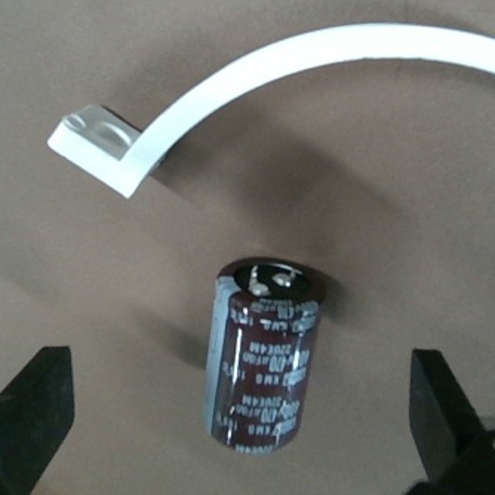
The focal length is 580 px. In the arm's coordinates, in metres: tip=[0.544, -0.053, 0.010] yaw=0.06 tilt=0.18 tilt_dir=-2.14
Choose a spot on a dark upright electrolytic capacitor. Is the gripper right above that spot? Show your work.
Dark upright electrolytic capacitor: pixel (266, 357)
Where the gripper would land: (241, 380)
Error right in the image: about 0.009 m
Error up in the image: about 0.014 m
Image right, in the arm's axes = (cos(yaw), sin(yaw)) = (cos(0.06), sin(0.06)) = (0.998, 0.060)
Image up, in the arm's axes = (-sin(yaw), cos(yaw)) = (-0.060, 0.998)
Move = error right * image right + error up * image up = 0.009 * (0.998, 0.060) + 0.014 * (-0.060, 0.998) = (0.008, 0.015) m
Target = tip + move = (0.544, -0.053) + (0.008, 0.015) = (0.552, -0.038) m
Distance to move = sqrt(0.008^2 + 0.015^2) = 0.017 m
Lined up (within 0.02 m)? 0.017 < 0.02, so yes
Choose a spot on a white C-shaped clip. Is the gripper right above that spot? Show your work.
White C-shaped clip: pixel (436, 46)
Where the gripper would land: (241, 380)
Error right in the image: about 0.049 m
Error up in the image: about 0.093 m
Image right, in the arm's axes = (cos(yaw), sin(yaw)) = (cos(0.06), sin(0.06)) = (0.998, 0.060)
Image up, in the arm's axes = (-sin(yaw), cos(yaw)) = (-0.060, 0.998)
Move = error right * image right + error up * image up = 0.049 * (0.998, 0.060) + 0.093 * (-0.060, 0.998) = (0.043, 0.096) m
Target = tip + move = (0.544, -0.053) + (0.043, 0.096) = (0.587, 0.043) m
Distance to move = sqrt(0.043^2 + 0.096^2) = 0.105 m
Lined up (within 0.02 m)? 0.105 >= 0.02, so no
